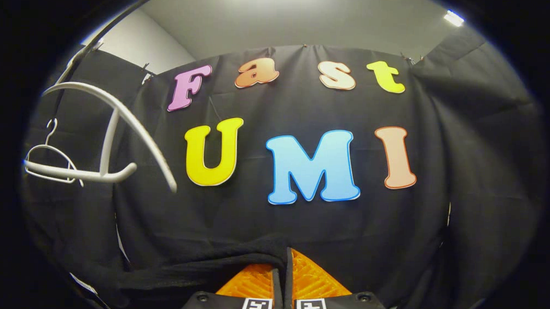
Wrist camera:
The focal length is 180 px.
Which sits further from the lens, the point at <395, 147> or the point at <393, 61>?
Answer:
the point at <393, 61>
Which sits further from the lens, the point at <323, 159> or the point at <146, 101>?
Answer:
the point at <146, 101>
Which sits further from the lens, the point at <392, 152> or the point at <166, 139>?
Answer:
the point at <166, 139>
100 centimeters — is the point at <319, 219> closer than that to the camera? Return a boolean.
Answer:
true
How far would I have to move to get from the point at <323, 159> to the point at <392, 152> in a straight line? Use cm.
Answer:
29.9 centimeters
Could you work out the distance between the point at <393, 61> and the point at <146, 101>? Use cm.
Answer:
152.4 centimeters
